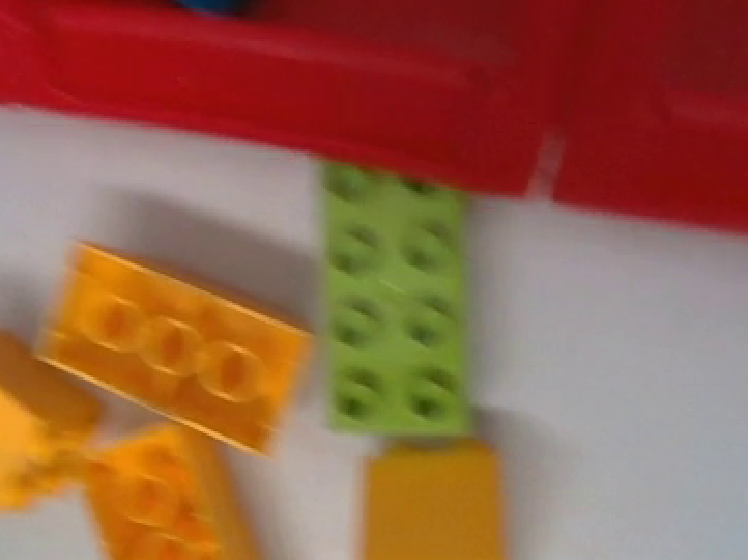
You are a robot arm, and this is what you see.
If the green lego near [398, 368] and the orange lego near [168, 343] traded places, would the green lego near [398, 368] then be on the left or right of the orange lego near [168, 343] in the photo?

Left

If the robot visits the orange lego near [168, 343] first and then the green lego near [398, 368], which way does it travel between them, right or left?

Right

